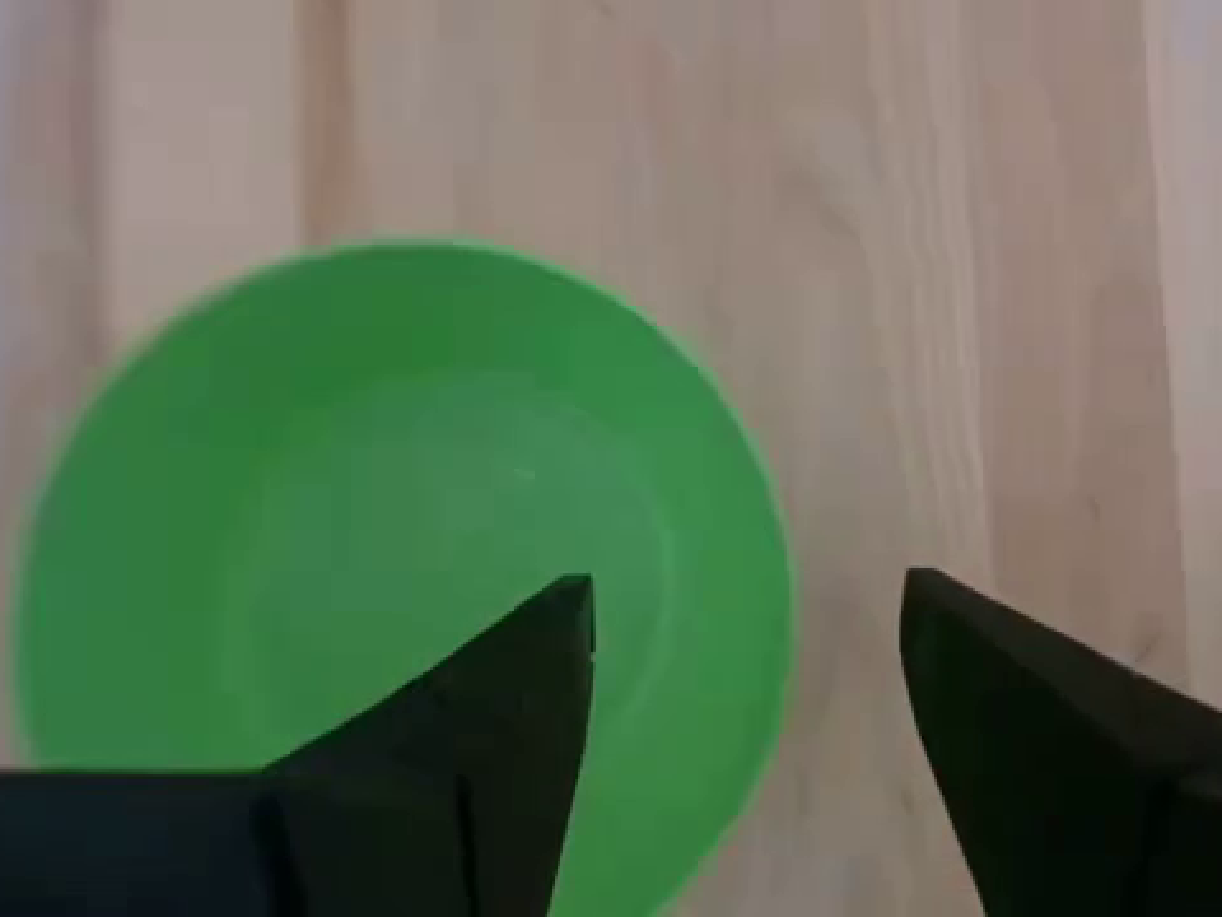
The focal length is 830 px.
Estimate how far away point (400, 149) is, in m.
0.165
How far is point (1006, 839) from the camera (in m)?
0.079
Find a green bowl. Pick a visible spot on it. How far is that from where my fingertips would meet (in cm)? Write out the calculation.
Where the fingertips would meet: at (747, 604), depth: about 10.9 cm
Green bowl: at (411, 434), depth: about 15.7 cm
Forward = object depth - fingertip depth = 15.7 - 10.9 = 4.8 cm
Right of the fingertips: about -5.9 cm
Down from the fingertips: about -2.4 cm
Total distance = sqrt(forward^2 + right^2 + down^2) = sqrt(4.8^2 + (-5.9)^2 + (-2.4)^2) = 8.0 cm
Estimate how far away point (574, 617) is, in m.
0.091
